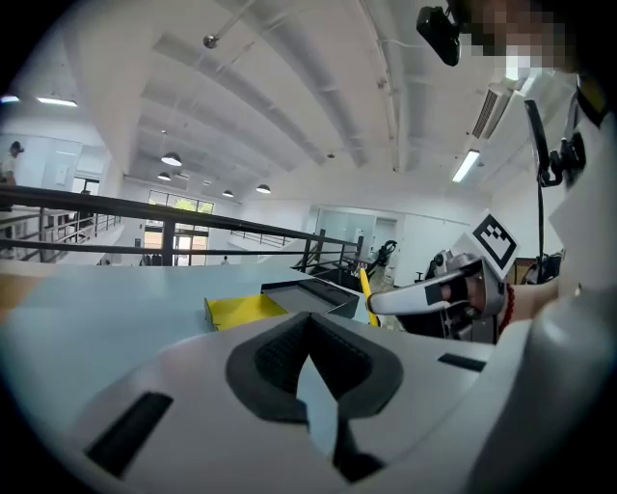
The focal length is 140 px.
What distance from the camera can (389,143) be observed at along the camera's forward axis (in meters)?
2.777

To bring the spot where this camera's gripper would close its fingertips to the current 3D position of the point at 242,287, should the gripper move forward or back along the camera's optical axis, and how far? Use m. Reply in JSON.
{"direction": "forward", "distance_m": 0.418}

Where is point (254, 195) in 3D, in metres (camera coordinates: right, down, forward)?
(-2.424, -2.250, 6.184)

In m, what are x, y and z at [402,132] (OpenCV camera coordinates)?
(1.952, -2.345, 2.275)

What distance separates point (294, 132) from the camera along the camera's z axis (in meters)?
3.437

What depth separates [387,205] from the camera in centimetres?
415.0

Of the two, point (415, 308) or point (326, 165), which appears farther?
point (326, 165)

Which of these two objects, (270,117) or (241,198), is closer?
(270,117)

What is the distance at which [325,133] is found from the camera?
3.264 meters

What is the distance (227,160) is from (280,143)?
2.148 metres

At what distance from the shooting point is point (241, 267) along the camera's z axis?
30.25 inches

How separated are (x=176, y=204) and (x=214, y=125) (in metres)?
3.553

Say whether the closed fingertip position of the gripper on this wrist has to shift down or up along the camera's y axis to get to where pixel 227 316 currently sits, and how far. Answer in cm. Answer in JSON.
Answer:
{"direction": "down", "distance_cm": 13.1}

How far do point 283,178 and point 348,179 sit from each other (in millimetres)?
2626

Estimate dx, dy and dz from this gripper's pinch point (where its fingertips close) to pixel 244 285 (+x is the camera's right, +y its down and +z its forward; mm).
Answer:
(-266, 108, 437)

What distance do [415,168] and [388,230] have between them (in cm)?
217.7

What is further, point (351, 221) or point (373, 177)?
point (351, 221)

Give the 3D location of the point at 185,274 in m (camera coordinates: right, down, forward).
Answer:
(-0.504, 0.121, 0.487)

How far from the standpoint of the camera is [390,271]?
4.364 m

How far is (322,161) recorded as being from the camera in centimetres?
463.8

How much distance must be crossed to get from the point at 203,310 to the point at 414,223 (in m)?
5.167

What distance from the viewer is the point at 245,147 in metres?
3.942

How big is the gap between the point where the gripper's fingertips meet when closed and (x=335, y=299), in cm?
34.5

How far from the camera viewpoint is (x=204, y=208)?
5.546m

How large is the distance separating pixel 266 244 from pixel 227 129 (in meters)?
4.181

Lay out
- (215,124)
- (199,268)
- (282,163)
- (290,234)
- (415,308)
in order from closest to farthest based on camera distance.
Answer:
(415,308) < (199,268) < (290,234) < (215,124) < (282,163)

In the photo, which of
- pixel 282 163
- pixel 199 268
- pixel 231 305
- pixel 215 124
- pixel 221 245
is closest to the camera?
pixel 231 305
